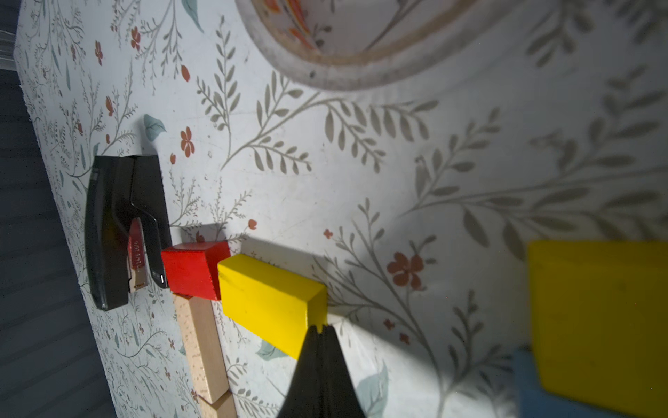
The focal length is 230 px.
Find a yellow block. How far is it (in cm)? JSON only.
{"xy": [272, 301], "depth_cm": 10.3}
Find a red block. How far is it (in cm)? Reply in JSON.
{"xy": [191, 260], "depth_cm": 14.1}
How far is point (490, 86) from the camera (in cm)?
6.2
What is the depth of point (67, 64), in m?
0.250
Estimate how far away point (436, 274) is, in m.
0.079
